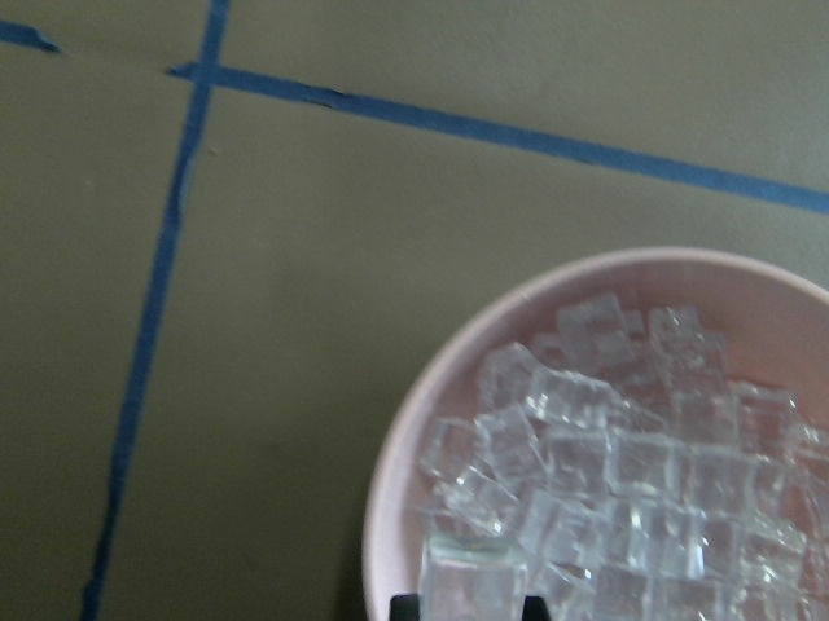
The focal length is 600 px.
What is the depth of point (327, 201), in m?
0.30
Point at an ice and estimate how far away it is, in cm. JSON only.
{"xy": [473, 578], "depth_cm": 14.9}
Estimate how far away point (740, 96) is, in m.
0.29
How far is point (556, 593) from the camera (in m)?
0.23
